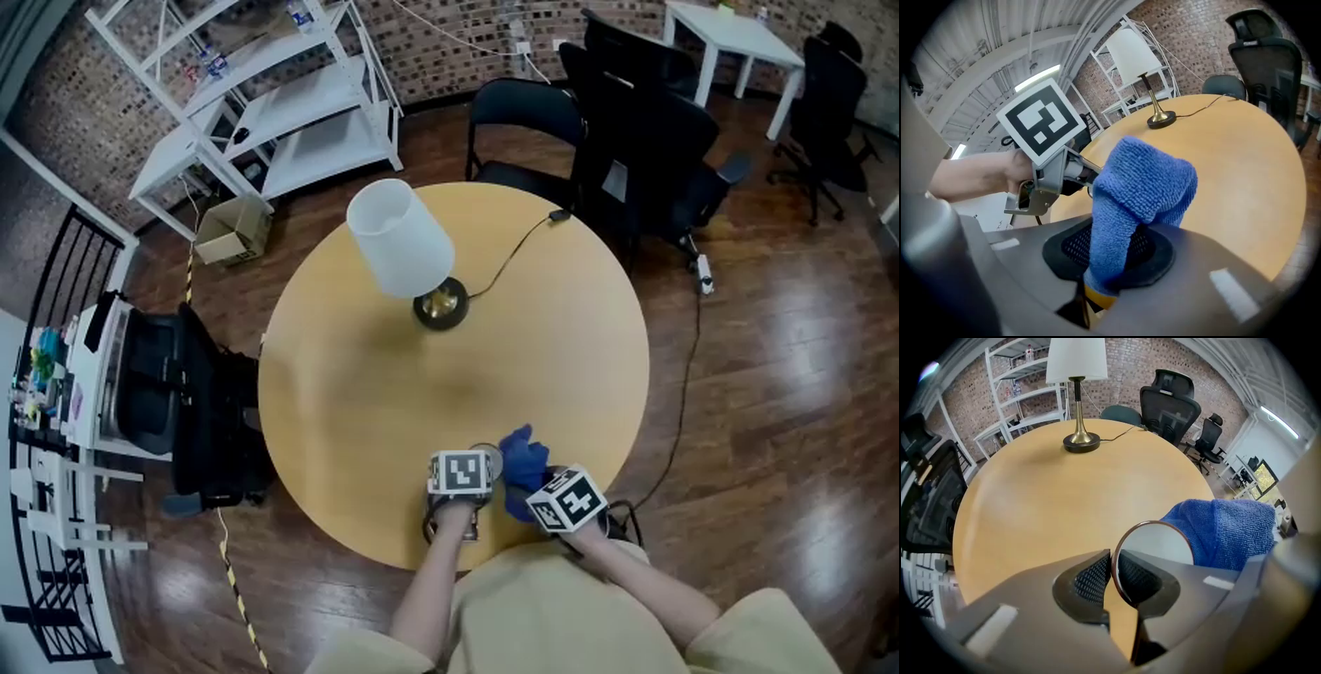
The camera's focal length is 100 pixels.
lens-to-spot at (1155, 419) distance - 26.3 in
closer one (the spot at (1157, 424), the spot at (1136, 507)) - The spot at (1136, 507)
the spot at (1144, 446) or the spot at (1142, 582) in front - The spot at (1142, 582)
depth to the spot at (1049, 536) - 6.2 in
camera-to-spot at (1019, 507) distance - 7.0 in
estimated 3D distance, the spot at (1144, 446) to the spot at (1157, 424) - 25.3 in
